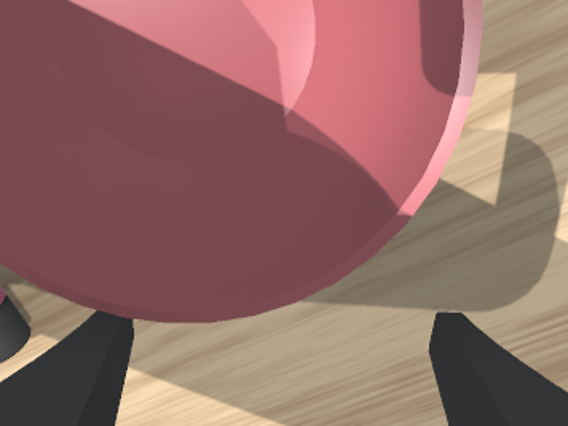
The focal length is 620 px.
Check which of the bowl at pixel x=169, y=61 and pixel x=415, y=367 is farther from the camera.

Pixel x=415, y=367

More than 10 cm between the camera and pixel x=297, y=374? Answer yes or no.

Yes

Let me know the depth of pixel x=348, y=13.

About 13.4 cm

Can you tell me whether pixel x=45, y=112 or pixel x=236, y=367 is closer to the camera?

Pixel x=45, y=112

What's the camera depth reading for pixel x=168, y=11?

About 13.7 cm

